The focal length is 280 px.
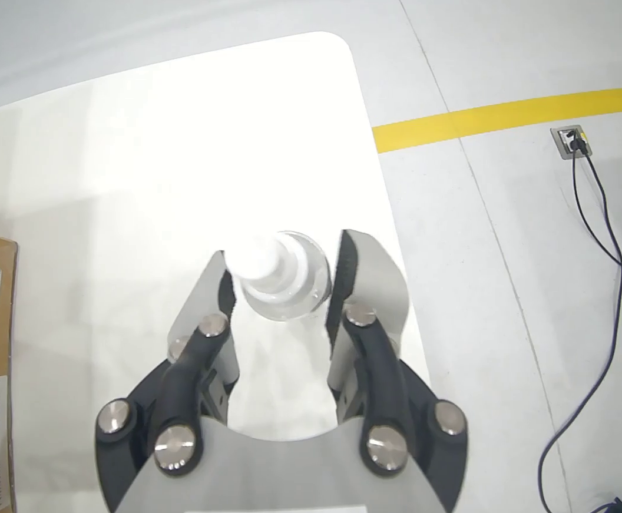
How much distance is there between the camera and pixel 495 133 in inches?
36.00

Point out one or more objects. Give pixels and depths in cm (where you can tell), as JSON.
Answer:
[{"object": "upright clear bottle", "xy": [287, 289]}, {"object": "table", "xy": [220, 135], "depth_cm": 23.5}]

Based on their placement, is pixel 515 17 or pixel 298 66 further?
pixel 515 17

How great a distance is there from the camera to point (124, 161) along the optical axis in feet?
0.750

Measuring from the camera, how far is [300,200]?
0.746ft

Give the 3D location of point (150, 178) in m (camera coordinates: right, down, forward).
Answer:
(-0.136, -0.062, 0.226)

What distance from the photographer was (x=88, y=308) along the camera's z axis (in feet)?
0.688

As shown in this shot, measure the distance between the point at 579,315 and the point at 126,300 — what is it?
3.554ft

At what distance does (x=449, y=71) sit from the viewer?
0.998 metres

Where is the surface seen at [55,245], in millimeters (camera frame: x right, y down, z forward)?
(-211, -7, 217)

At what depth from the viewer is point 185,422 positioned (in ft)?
0.203

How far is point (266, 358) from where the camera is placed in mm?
207

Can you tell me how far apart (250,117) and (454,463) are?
0.834 feet

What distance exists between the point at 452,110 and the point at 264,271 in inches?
43.93

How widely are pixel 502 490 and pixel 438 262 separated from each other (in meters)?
0.589

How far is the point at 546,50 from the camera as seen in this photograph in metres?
1.030

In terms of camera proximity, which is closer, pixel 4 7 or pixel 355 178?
pixel 355 178

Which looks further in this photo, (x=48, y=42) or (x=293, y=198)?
(x=48, y=42)
